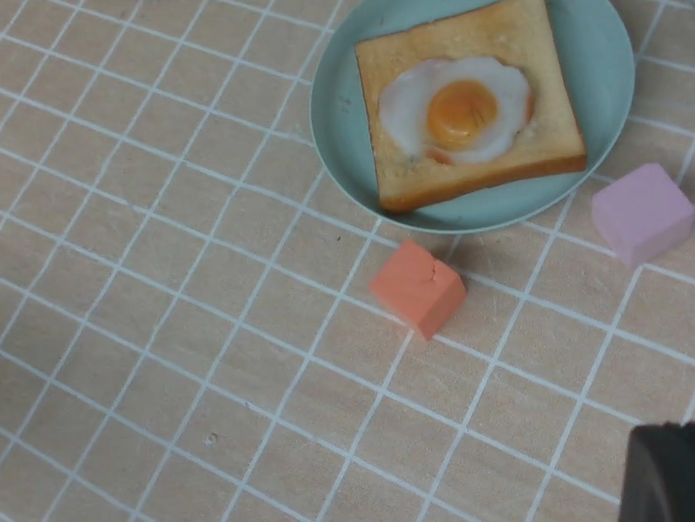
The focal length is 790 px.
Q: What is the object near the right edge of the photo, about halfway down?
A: It is a light purple block.
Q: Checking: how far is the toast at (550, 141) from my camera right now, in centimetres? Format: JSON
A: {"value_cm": 43.0}
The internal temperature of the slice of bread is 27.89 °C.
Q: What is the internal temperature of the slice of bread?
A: 27.89 °C
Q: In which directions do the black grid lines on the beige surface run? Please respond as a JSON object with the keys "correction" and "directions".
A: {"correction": "The grid lines are white, not black.", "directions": "They run diagonally across the photo in two crossing directions."}
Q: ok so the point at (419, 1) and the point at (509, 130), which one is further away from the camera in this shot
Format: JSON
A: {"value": "point at (419, 1)"}
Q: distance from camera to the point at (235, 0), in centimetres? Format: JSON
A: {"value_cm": 55.7}
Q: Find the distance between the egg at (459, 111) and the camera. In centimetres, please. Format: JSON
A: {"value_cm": 44.0}
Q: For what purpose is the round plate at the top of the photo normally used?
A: Serving or holding food
